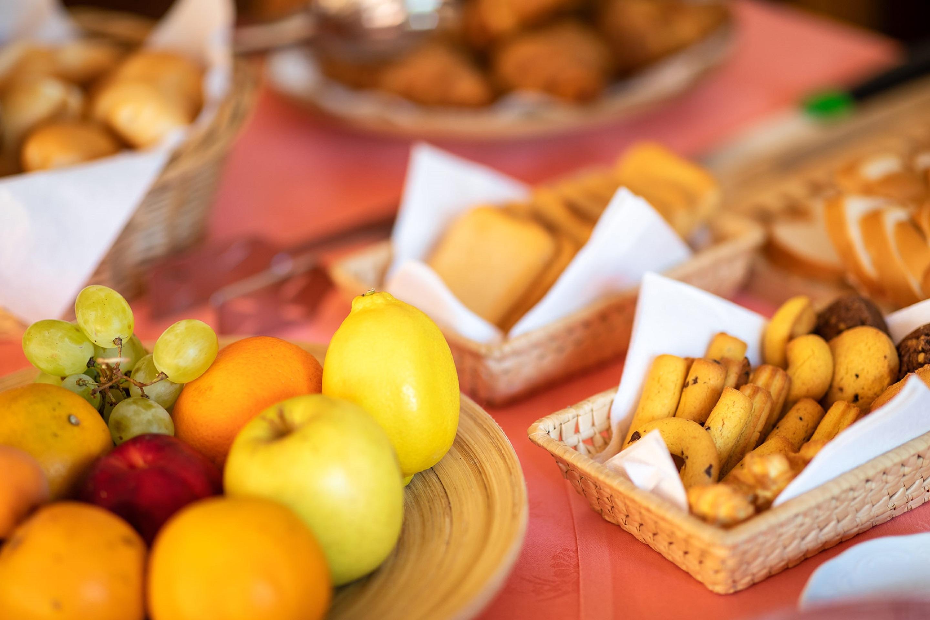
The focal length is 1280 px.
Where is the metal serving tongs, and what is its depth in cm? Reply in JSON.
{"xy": [256, 279], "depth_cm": 77.4}
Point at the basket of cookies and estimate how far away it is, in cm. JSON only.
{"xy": [546, 258], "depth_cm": 72.7}
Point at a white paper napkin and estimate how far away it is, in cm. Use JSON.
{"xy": [577, 284], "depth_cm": 70.0}
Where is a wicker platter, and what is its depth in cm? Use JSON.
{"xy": [501, 113], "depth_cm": 94.1}
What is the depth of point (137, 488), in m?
0.516
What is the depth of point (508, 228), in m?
0.740
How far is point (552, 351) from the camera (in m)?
0.687
